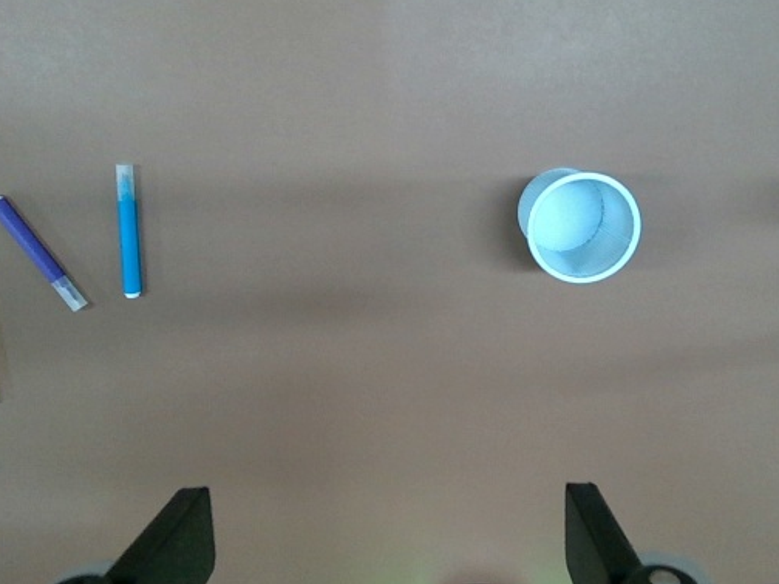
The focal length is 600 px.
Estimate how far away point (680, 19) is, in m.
0.518
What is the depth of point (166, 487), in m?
0.670
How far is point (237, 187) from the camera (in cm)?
57.0
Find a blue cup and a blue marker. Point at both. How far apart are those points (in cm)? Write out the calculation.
Blue cup: at (577, 217), depth: about 56.6 cm
Blue marker: at (0, 206), depth: about 56.9 cm
Offset across the image: about 55.2 cm
Depth offset = 56.9 - 56.6 = 0.3 cm
Total distance = sqrt(offset across the image^2 + depth offset^2) = sqrt(55.2^2 + 0.3^2) = 55.2 cm
